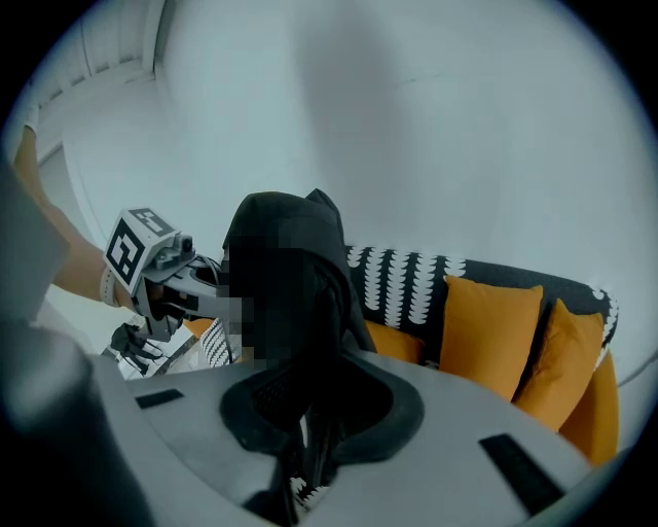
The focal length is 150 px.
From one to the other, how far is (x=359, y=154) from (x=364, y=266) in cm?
28.1

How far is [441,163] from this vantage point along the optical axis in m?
0.223

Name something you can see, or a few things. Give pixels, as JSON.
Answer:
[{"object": "black strap", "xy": [314, 433]}]

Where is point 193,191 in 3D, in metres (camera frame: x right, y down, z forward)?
(-1.130, -0.604, 0.975)

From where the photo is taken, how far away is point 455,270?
0.282 m

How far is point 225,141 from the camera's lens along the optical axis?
531 mm

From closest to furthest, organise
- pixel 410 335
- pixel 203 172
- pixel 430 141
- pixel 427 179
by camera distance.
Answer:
1. pixel 430 141
2. pixel 427 179
3. pixel 410 335
4. pixel 203 172

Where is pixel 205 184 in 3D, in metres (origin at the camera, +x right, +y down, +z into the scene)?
(-1.005, -0.644, 0.971)

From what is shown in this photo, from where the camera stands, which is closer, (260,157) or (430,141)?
(430,141)

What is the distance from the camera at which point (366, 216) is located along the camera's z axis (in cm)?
40.1

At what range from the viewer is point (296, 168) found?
43.6 cm

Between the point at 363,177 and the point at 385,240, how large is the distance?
0.565 feet

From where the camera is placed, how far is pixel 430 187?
264 millimetres

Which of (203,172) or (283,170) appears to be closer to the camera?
(283,170)

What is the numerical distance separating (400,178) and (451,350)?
0.359 m

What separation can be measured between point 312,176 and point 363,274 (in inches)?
12.71

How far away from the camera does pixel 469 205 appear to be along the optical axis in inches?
9.16

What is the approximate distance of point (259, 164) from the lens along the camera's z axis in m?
0.511
